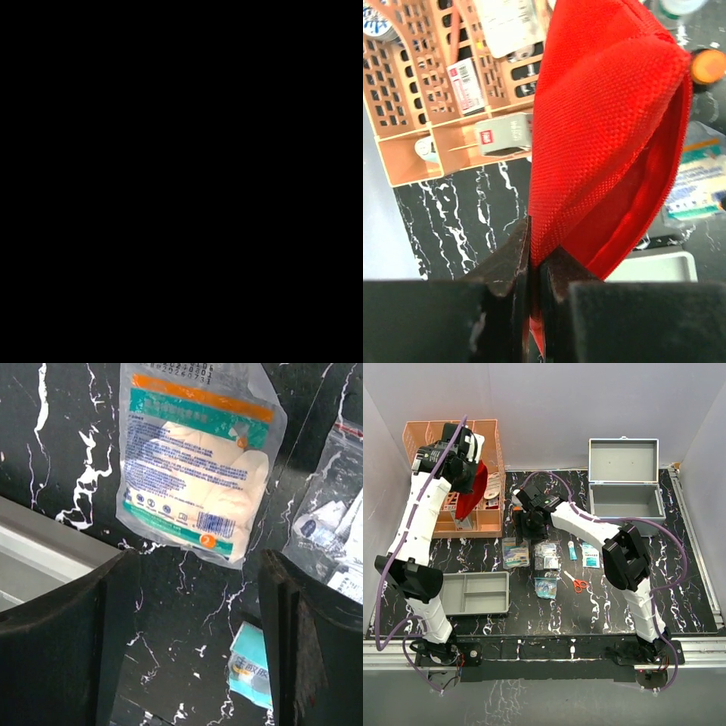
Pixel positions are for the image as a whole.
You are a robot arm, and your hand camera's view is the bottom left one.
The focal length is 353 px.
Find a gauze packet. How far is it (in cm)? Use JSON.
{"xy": [194, 480], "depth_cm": 20.6}
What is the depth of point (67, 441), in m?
0.237
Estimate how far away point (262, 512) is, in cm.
21.3
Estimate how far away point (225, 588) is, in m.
0.251
